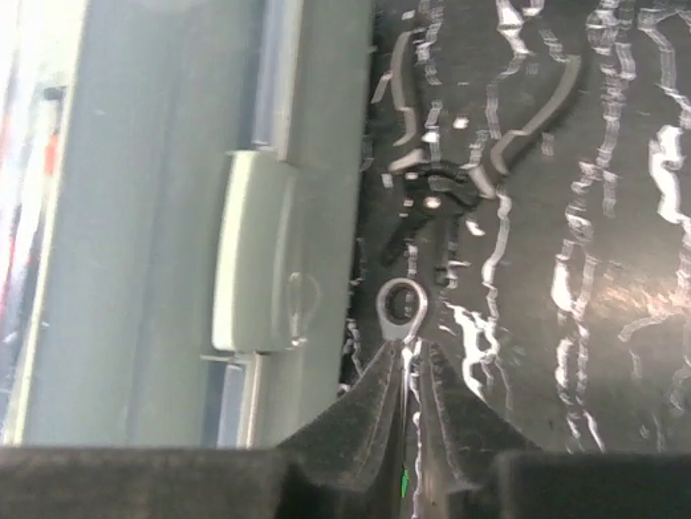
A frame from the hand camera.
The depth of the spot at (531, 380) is 31.3 centimeters.
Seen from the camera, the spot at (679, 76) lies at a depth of 29.5 centimeters.
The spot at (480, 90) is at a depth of 35.4 centimeters.
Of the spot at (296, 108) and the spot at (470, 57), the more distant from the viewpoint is the spot at (470, 57).
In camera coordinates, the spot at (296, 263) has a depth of 29.7 centimeters.
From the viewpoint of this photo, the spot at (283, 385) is 29.0 centimeters away.
